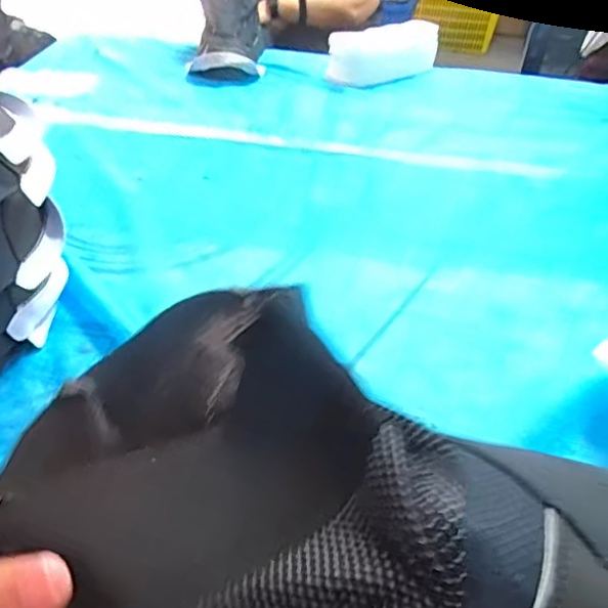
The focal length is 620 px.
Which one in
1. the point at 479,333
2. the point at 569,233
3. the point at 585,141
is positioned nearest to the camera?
the point at 479,333

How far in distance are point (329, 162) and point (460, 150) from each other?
0.243 metres

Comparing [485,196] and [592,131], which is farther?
[592,131]

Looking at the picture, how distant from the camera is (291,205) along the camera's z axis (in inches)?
35.72

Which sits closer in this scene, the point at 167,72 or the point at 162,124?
the point at 162,124

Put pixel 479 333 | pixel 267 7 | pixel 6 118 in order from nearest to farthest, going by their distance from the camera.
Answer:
pixel 6 118 < pixel 479 333 < pixel 267 7

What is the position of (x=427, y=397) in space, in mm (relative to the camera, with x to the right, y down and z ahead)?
(124, 94, 618)

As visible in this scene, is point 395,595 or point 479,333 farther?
point 479,333

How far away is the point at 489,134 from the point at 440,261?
459 mm

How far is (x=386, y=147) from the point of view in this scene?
3.516 ft

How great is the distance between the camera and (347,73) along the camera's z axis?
1.301 metres

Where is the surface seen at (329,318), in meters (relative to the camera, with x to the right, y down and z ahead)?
(0.028, 0.017, 0.695)

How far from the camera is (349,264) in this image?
79.8 centimetres

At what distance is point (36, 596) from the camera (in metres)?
0.175

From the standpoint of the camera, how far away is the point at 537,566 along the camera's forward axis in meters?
0.172

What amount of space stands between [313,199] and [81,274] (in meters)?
0.363

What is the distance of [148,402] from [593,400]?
473mm

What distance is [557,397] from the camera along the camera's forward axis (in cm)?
61.0

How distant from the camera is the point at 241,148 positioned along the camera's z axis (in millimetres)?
1015

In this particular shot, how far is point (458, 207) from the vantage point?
2.992ft

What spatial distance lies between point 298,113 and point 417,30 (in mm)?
387

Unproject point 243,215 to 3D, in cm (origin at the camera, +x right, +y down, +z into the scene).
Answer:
(-8.7, -12.6, 87.4)

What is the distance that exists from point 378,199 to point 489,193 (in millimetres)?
174
